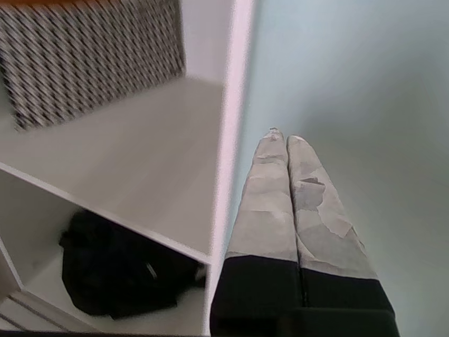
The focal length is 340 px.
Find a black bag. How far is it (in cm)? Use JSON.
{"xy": [127, 275], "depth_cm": 83.1}
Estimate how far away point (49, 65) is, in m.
0.566
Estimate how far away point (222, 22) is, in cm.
74.7
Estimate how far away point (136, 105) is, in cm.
73.4
